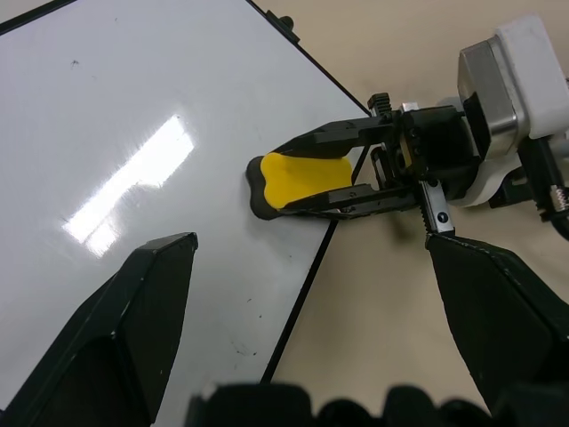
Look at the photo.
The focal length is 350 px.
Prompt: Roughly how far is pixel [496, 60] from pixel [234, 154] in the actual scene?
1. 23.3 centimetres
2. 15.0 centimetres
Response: 2. 15.0 centimetres

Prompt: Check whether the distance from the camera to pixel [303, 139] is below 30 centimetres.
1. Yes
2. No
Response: 1. Yes

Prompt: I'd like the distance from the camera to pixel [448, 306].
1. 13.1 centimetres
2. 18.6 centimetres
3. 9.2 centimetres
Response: 3. 9.2 centimetres

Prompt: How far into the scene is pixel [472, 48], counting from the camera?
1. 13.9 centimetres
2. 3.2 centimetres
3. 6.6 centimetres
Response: 1. 13.9 centimetres

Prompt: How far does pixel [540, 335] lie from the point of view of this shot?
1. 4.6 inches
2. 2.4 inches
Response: 2. 2.4 inches

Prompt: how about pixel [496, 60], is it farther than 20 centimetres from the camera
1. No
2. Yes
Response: 1. No

